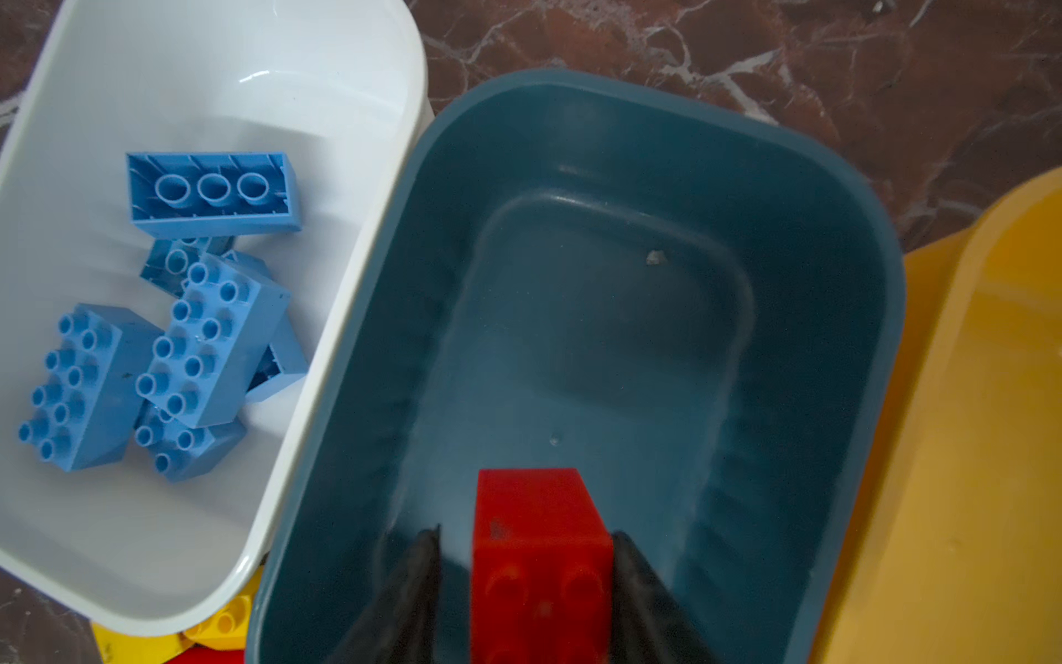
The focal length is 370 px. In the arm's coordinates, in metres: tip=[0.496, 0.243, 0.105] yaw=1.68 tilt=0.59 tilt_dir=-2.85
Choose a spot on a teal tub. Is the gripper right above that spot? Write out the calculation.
Teal tub: pixel (805, 172)
Spot straight below the gripper: (520, 547)
Gap right in the picture: about 0.090 m
Gap up in the picture: about 0.103 m
Picture right, in the arm's axes = (cos(yaw), sin(yaw)) = (cos(1.68), sin(1.68)) = (-0.109, 0.994)
Picture up, in the arm's axes = (-sin(yaw), cos(yaw)) = (-0.994, -0.109)
Move = gap right * picture right + gap up * picture up = 0.090 * (-0.109, 0.994) + 0.103 * (-0.994, -0.109) = (-0.112, 0.078) m
Target = tip + move = (0.496, 0.243) + (-0.112, 0.078) = (0.384, 0.321) m
Distance to move = sqrt((-0.112)^2 + 0.078^2) = 0.136 m
Lined up (within 0.02 m)? 0.136 >= 0.02, so no
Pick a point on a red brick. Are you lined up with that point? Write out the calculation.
Red brick: pixel (534, 499)
Spot straight below the gripper: (520, 547)
Gap right in the picture: about 0.004 m
Gap up in the picture: about 0.012 m
Picture right, in the arm's axes = (cos(yaw), sin(yaw)) = (cos(1.68), sin(1.68)) = (-0.109, 0.994)
Picture up, in the arm's axes = (-sin(yaw), cos(yaw)) = (-0.994, -0.109)
Move = gap right * picture right + gap up * picture up = 0.004 * (-0.109, 0.994) + 0.012 * (-0.994, -0.109) = (-0.012, 0.003) m
Target = tip + move = (0.496, 0.243) + (-0.012, 0.003) = (0.484, 0.246) m
Distance to move = sqrt((-0.012)^2 + 0.003^2) = 0.012 m
Lined up (within 0.02 m)? 0.012 < 0.02, so yes
